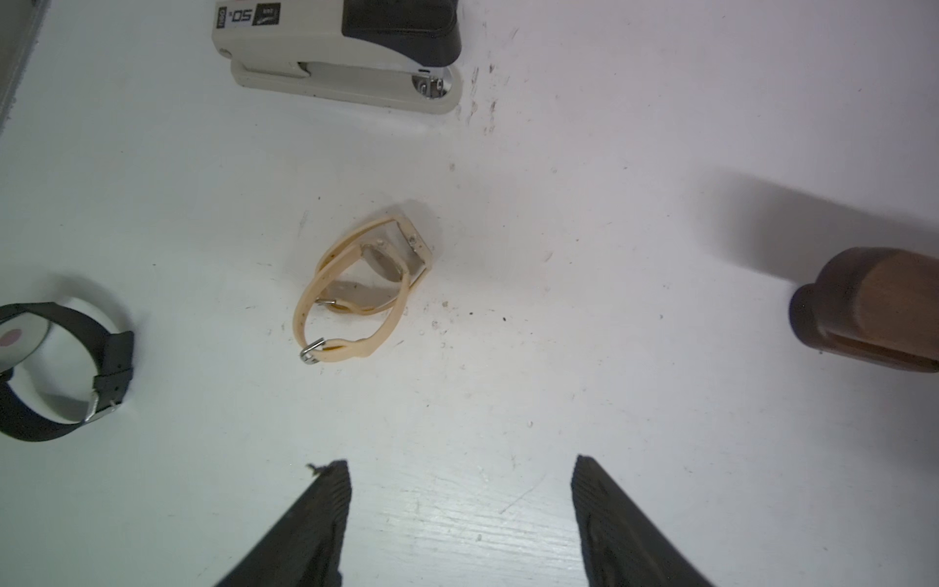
In this camera frame, the fingers aim at the stapler at x=335, y=65 once they move up.
Compared with the jaws, the beige watch at x=356, y=289 is off to the left.
Projected onto the approach axis, the distance from the fingertips to the black-strapped watch at x=107, y=375 comes to 3.2 inches.
To reach the black-strapped watch at x=107, y=375, the hand has to go left.
